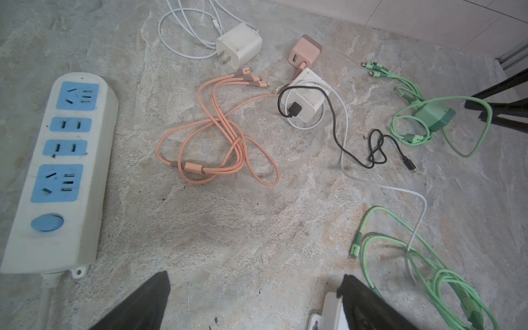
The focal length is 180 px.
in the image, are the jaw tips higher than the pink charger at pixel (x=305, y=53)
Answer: No.
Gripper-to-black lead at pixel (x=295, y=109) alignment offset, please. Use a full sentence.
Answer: The planar move that aligns the end effector with the black lead at pixel (x=295, y=109) is 0.063 metres right and 0.046 metres up.
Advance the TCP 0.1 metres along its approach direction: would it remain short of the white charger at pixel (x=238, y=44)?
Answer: yes
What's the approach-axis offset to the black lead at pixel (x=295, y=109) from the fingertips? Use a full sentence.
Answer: The axial distance from the jaws to the black lead at pixel (x=295, y=109) is 0.220 metres.
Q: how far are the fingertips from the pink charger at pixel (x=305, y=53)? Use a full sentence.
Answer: The pink charger at pixel (x=305, y=53) is located 0.331 metres from the end effector's fingertips.
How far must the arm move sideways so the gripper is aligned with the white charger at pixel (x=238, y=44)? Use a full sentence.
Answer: I need to move sideways to line up with the white charger at pixel (x=238, y=44), and the move is 0.021 metres left.
